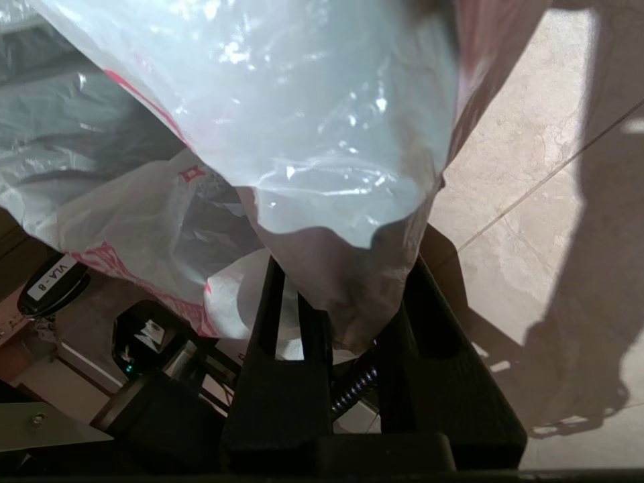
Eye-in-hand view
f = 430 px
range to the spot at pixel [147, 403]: 354 mm
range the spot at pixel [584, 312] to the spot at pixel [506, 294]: 82 mm
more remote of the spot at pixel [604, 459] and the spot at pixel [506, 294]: The spot at pixel [604, 459]
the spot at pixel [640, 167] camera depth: 364 mm
